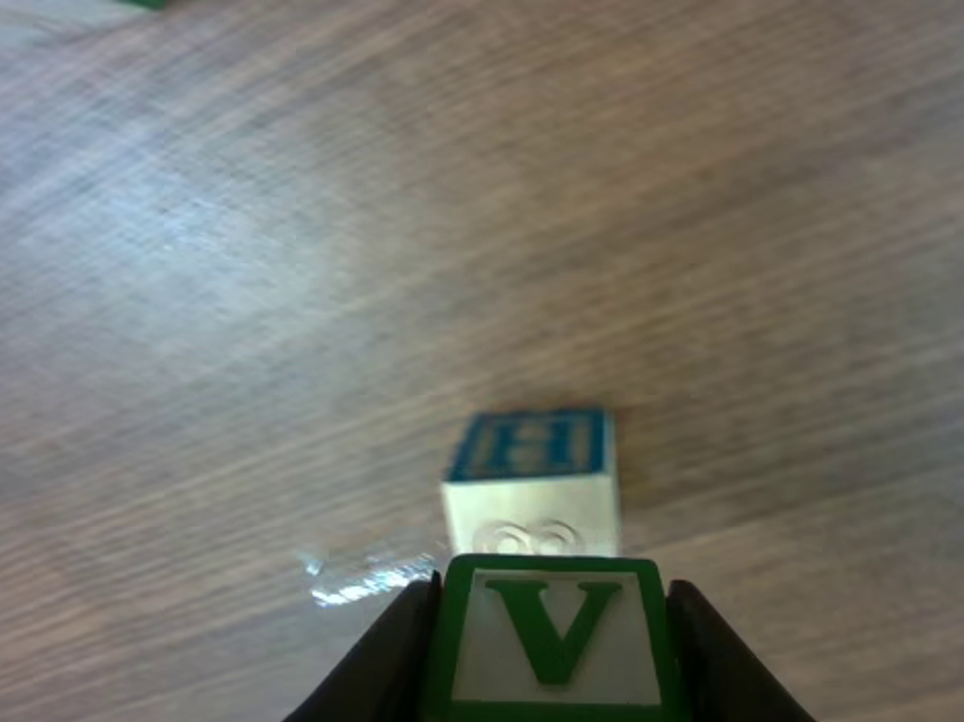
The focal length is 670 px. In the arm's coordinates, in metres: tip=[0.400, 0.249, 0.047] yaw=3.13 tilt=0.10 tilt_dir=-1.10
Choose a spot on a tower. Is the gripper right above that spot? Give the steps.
Tower: at (529, 476)
Spot straight below the gripper: (559, 520)
Gap right in the image ≈ -0.006 m
Gap up in the image ≈ 0.008 m
Image right, in the arm's axes = (cos(yaw), sin(yaw)) = (cos(3.13), sin(3.13)) = (-1.000, 0.012)
Image up, in the arm's axes = (-sin(yaw), cos(yaw)) = (-0.012, -1.000)
Move = gap right × image right + gap up × image up = -0.006 × (-1.000, 0.012) + 0.008 × (-0.012, -1.000) = (0.006, -0.008) m
Target = tip + move = (0.400, 0.249) + (0.006, -0.008) = (0.406, 0.241) m
Distance to move = √(0.006² + (-0.008)²) = 0.010 m
Lined up (within 0.02 m)? 0.010 < 0.02, so yes
